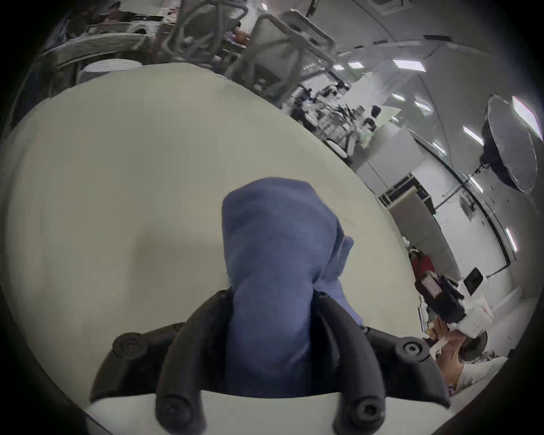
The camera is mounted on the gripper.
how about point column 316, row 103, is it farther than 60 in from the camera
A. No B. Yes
B.

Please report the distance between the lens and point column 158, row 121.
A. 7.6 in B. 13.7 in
A.

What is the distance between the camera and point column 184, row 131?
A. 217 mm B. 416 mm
A.

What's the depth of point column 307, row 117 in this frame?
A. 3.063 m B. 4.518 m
A.

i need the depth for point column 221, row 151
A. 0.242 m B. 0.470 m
A.

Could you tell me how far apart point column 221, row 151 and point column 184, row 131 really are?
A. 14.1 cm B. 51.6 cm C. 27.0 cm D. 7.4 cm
D.

